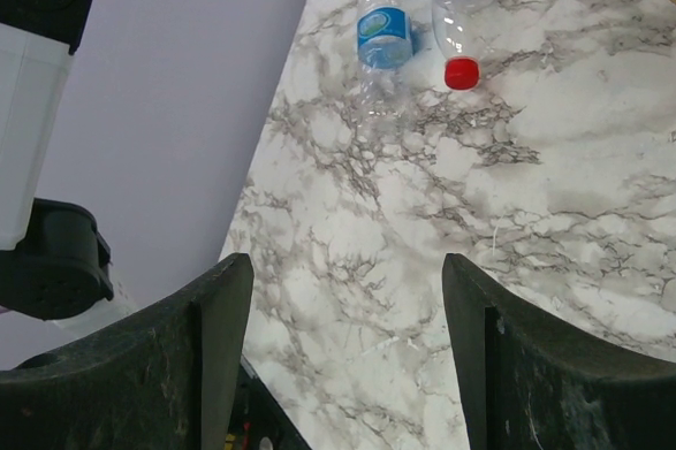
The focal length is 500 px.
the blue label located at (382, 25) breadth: 0.059 metres
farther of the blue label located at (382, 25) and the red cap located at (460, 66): the blue label
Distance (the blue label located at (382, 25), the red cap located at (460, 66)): 0.134 metres
